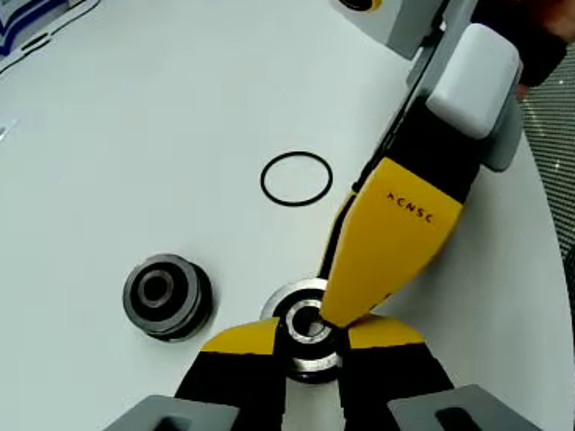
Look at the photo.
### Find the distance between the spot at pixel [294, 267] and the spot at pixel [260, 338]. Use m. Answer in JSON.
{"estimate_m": 0.070}

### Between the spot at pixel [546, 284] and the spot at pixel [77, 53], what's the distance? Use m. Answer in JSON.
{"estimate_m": 0.674}

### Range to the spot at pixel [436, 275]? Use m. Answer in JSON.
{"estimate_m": 0.151}

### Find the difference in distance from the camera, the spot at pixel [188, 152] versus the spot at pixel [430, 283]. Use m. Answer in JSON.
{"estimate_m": 0.082}

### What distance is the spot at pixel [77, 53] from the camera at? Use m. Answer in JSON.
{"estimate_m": 0.445}

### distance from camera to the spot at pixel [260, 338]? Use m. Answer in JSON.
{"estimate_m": 0.099}

